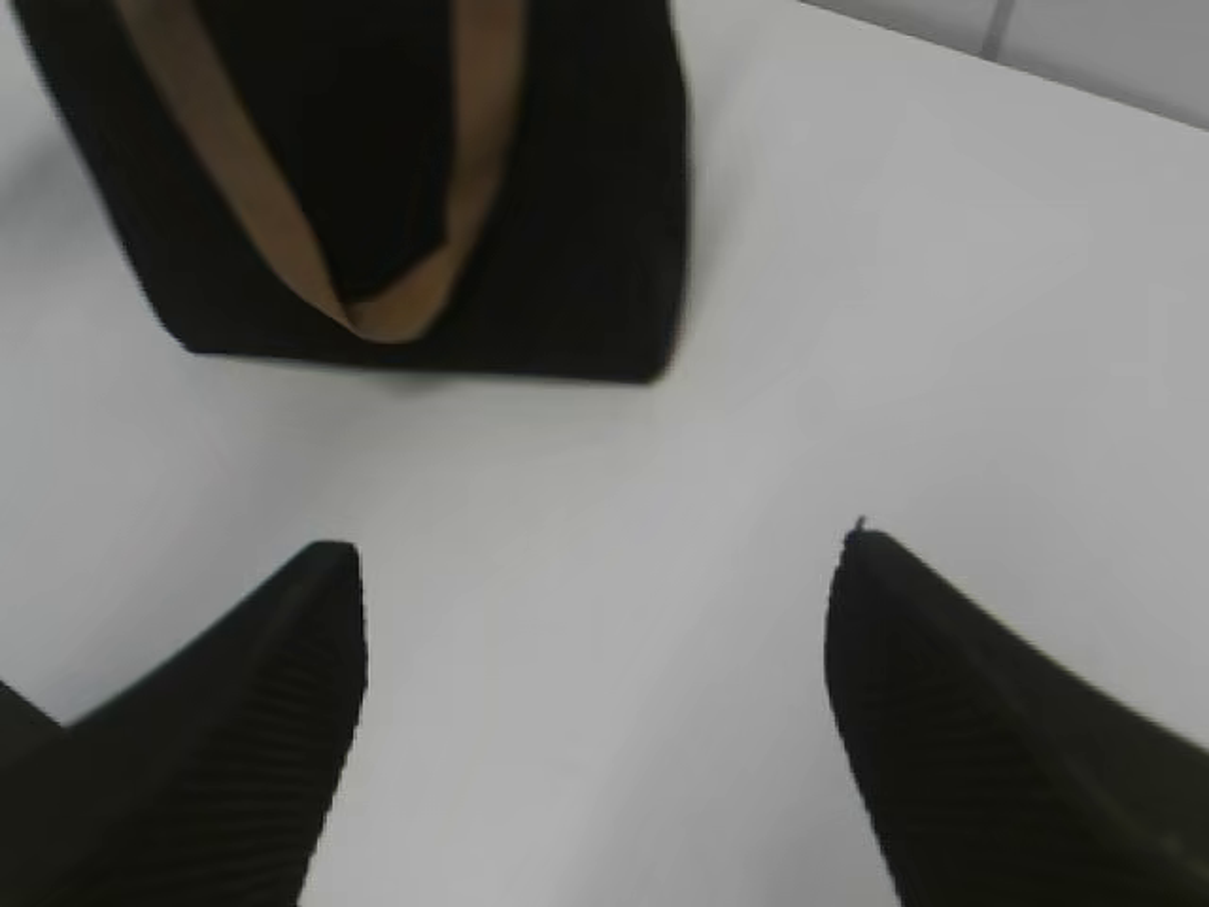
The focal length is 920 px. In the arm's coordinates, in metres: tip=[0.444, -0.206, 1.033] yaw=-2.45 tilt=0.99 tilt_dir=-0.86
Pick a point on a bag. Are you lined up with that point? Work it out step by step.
Bag: pixel (397, 184)
Spot straight below the gripper: (615, 864)
Error right in the image ≈ -0.078 m
Error up in the image ≈ 0.229 m
Image right, in the arm's axes = (cos(yaw), sin(yaw)) = (cos(-2.45), sin(-2.45)) = (-0.770, -0.638)
Image up, in the arm's axes = (-sin(yaw), cos(yaw)) = (0.638, -0.770)
Move = error right × image right + error up × image up = -0.078 × (-0.770, -0.638) + 0.229 × (0.638, -0.770) = (0.206, -0.127) m
Goal = tip + move = (0.444, -0.206) + (0.206, -0.127) = (0.650, -0.333) m
Distance to move = √(0.206² + (-0.127)²) = 0.242 m
Lined up (within 0.02 m)? 0.242 ≥ 0.02, so no
